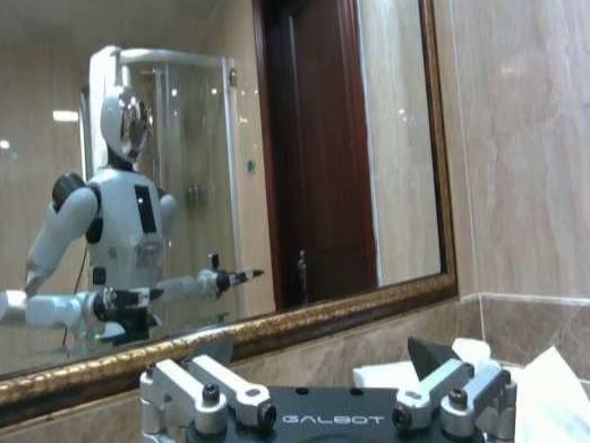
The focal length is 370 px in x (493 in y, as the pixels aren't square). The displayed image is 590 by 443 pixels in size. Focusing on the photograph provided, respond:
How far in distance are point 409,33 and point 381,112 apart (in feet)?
0.63

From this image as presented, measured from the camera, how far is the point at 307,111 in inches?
68.53

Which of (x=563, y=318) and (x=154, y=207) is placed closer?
(x=563, y=318)

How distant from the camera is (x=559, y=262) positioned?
752 mm

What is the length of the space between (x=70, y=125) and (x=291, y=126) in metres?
1.06

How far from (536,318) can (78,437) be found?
857 mm

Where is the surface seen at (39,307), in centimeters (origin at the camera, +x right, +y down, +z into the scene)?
(-70.7, 17.9, 103.2)

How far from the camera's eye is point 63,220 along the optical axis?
107.7 centimetres

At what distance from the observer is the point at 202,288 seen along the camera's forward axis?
4.361 ft

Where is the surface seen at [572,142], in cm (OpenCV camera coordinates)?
(55.4, -11.9, 72.7)

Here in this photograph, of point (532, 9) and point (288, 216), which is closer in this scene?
point (532, 9)

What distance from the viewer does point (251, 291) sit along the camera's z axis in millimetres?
1979

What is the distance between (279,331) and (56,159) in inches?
32.97

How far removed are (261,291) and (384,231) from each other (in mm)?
897

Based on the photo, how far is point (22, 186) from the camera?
101.9 cm

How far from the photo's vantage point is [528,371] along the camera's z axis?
633 millimetres

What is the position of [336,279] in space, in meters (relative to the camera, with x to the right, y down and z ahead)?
(0.174, 0.181, 1.548)

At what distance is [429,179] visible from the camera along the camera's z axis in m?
1.03

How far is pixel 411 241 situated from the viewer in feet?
3.57

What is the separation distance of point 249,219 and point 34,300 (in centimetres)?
120.2

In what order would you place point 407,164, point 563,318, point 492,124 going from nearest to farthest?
point 563,318 < point 492,124 < point 407,164

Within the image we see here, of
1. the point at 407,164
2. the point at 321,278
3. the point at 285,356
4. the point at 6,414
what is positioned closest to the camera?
the point at 6,414
